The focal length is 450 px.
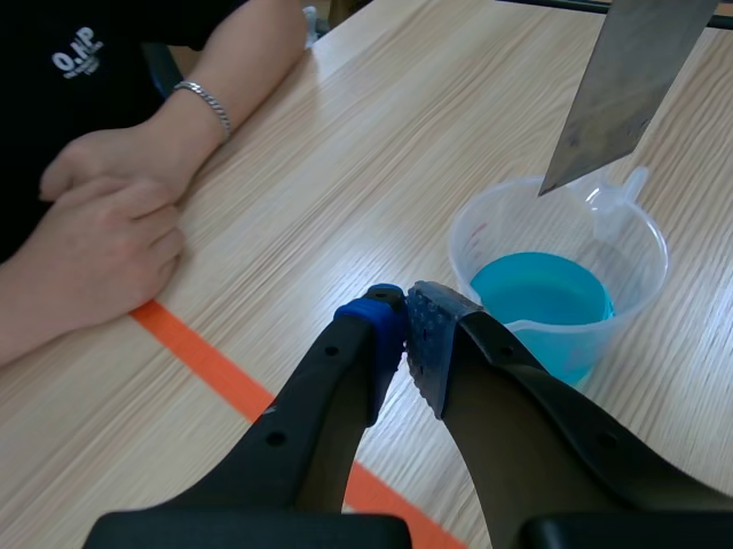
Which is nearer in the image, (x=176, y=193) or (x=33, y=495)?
(x=33, y=495)

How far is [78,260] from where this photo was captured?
299 millimetres

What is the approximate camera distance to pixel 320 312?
1.004 ft

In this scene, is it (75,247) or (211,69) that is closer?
(75,247)

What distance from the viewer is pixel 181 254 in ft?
1.186

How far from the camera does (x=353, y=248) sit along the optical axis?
1.101 ft

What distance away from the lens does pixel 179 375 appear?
0.963 feet

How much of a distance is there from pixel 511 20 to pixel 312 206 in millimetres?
341

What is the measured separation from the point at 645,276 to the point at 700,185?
18.1 centimetres

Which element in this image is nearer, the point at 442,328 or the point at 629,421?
the point at 442,328

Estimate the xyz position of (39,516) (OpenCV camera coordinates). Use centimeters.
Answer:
(-18.6, 13.2, 25.2)

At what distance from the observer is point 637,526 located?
0.144ft

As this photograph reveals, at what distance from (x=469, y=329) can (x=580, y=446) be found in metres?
0.030

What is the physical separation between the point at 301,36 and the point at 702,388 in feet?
1.684

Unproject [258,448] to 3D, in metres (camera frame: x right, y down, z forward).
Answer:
(-0.016, 0.023, 0.063)

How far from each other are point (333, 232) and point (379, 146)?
10.7 cm

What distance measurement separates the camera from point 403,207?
35.3 cm

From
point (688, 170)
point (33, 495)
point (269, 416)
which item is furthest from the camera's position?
point (688, 170)

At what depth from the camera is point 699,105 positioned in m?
0.372

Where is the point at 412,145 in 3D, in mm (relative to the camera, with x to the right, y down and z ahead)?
(38, -122, 398)

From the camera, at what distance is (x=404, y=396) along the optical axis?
0.260 meters

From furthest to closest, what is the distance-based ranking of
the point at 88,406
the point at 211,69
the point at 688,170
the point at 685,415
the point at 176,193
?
the point at 211,69, the point at 176,193, the point at 688,170, the point at 88,406, the point at 685,415

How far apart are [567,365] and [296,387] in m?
0.171
